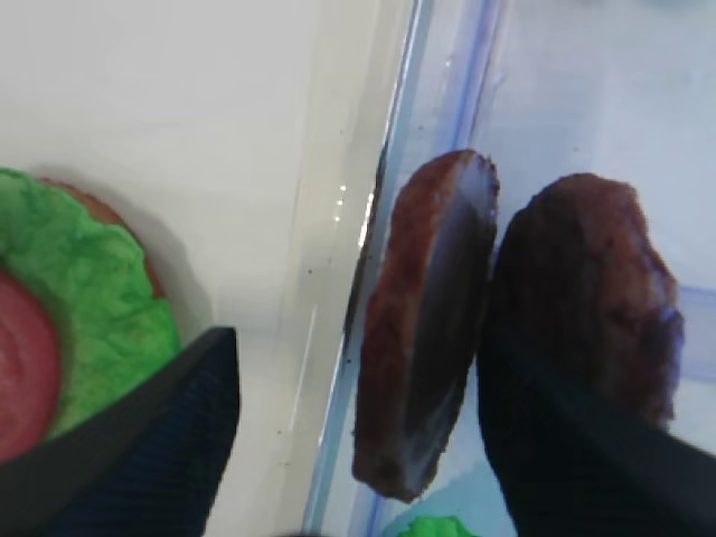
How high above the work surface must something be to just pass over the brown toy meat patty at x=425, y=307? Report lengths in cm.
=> It reaches 8.5 centimeters.
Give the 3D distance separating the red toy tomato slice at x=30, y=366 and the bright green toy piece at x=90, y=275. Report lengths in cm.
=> 3.1 centimeters or so.
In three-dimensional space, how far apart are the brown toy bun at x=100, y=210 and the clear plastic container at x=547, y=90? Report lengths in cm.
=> ~15.4 centimeters
